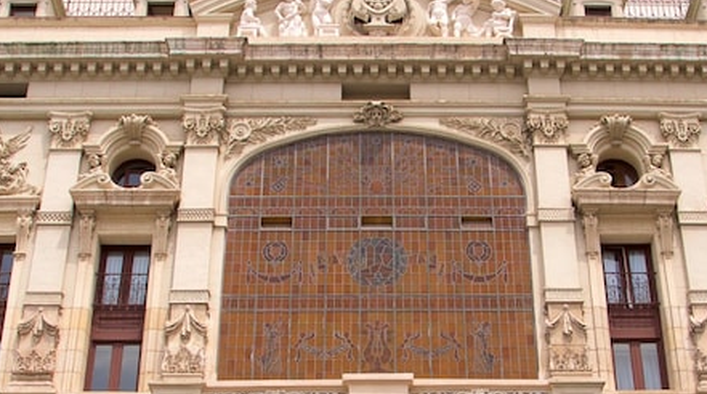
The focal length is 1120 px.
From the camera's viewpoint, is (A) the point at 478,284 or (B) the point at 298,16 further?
(B) the point at 298,16

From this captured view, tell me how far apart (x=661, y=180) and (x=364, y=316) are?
8087 millimetres

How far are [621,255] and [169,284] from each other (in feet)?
35.8

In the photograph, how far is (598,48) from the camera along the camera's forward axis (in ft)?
94.9

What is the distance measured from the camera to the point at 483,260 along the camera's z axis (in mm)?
26542

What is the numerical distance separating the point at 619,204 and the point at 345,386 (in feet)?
26.8

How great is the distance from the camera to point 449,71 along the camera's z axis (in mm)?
29217

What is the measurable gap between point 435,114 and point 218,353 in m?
8.41

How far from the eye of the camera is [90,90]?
2929 centimetres

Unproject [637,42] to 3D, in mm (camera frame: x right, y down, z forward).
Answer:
(7423, -4029, 29372)

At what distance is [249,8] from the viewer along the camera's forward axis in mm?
31399

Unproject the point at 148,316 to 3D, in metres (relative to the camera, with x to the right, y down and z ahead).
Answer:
(-4.71, 2.76, 25.79)

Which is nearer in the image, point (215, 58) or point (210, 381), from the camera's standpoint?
point (210, 381)

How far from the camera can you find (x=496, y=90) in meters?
29.2

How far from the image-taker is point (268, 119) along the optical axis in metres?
28.8

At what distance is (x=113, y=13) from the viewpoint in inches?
1311

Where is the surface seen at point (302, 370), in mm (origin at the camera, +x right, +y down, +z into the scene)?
(-1151, 3917, 25043)

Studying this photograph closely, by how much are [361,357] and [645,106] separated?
33.1 feet

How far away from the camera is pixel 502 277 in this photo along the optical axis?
86.2 feet

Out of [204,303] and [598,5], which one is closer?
[204,303]

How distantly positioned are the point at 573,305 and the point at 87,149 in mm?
12522
